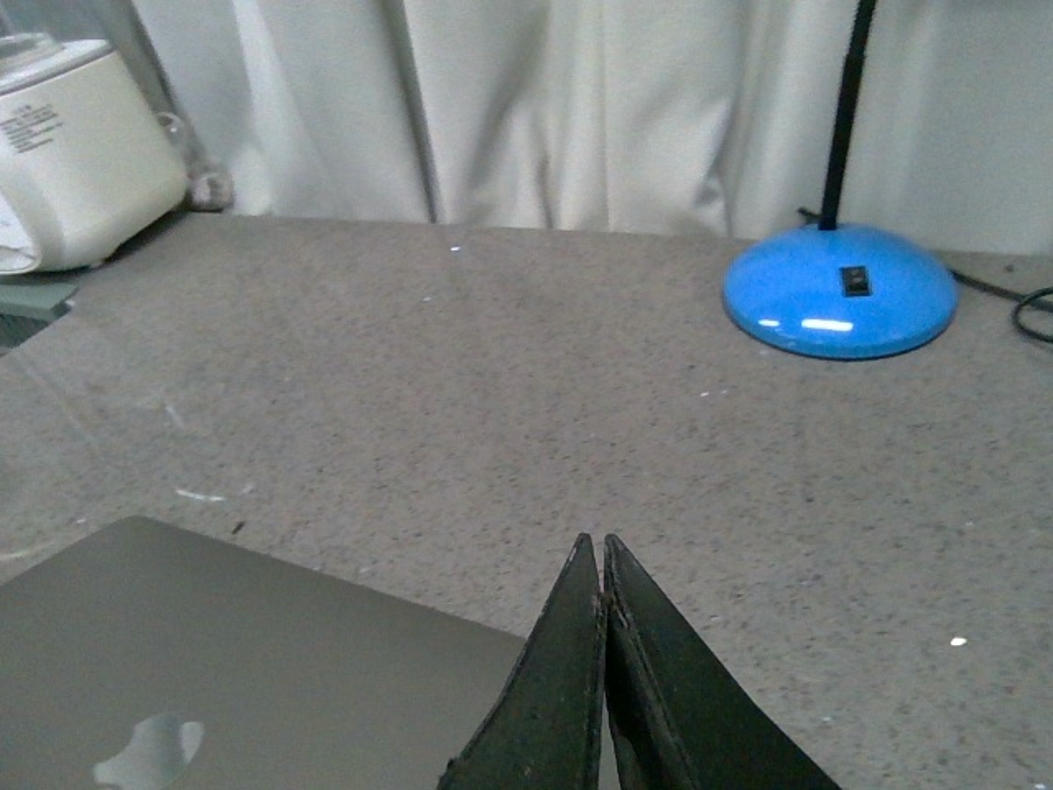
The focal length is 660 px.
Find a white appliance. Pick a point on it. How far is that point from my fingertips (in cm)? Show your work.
Where the fingertips would meet: pixel (578, 549), depth ≈ 10.0 cm
White appliance: pixel (92, 171), depth ≈ 61.7 cm
Forward = object depth − fingertip depth = 61.7 − 10.0 = 51.7 cm
Right of the fingertips ≈ -42.1 cm
Down from the fingertips ≈ -24.2 cm
Total distance = √(forward² + right² + down²) = √(51.7² + (-42.1)² + (-24.2)²) = 70.9 cm
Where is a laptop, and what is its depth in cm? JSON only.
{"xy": [176, 659], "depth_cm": 29.0}
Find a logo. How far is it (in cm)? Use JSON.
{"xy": [162, 748], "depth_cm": 25.8}
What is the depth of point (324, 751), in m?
0.247
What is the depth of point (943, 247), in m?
0.451
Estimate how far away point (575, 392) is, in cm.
40.0
